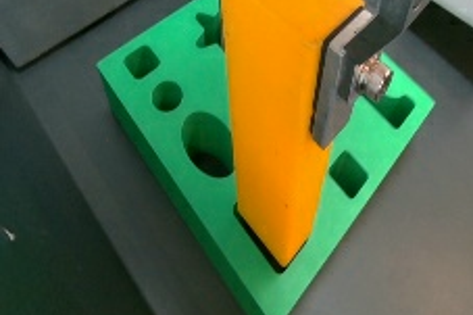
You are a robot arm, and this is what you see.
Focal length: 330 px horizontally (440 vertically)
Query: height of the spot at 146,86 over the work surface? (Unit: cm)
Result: 5
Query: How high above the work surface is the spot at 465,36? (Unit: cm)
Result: 4
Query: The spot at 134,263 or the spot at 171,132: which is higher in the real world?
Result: spot at 171,132
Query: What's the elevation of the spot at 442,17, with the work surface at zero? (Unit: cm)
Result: 3
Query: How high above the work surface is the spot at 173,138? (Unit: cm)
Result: 5
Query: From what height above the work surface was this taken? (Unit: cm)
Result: 28
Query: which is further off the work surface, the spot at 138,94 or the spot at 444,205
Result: spot at 138,94
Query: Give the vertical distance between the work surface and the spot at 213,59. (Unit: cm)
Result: 5
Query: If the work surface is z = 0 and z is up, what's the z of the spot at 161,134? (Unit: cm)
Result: 5
